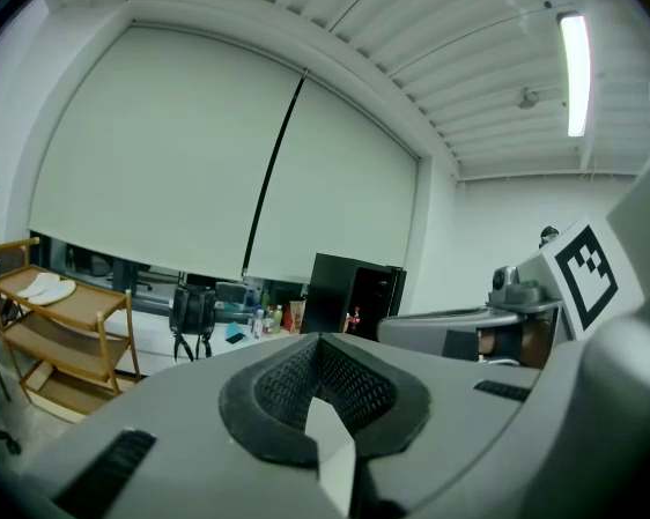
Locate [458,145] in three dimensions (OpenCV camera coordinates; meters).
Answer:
(1.782, -1.475, 1.700)

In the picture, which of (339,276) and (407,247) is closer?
(339,276)

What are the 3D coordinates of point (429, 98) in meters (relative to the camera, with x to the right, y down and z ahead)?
(1.089, -1.614, 1.205)

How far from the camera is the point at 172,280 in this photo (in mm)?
1346

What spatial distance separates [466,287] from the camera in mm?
2098

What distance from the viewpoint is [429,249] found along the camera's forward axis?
1.864 m

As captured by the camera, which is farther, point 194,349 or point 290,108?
point 290,108

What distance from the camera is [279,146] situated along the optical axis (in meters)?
1.017

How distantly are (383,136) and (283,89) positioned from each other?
1082 mm

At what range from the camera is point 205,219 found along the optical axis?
0.863 metres

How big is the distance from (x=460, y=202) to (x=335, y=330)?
2763 mm

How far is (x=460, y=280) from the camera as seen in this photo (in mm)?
2163

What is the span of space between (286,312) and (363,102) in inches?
77.39

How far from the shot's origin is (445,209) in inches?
80.28

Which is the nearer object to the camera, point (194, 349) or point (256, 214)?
point (194, 349)

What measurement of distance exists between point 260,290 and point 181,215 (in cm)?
89.4

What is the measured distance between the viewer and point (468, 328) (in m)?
0.094

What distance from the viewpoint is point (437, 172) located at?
1847mm

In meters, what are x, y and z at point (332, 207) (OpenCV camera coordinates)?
(0.059, -0.402, 1.308)

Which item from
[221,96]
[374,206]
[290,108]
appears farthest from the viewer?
[374,206]

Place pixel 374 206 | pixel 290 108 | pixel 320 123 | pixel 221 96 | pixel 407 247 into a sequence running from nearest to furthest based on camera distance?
pixel 221 96
pixel 290 108
pixel 320 123
pixel 374 206
pixel 407 247

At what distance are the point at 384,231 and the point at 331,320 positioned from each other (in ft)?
3.807

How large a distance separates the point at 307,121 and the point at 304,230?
32.98 inches
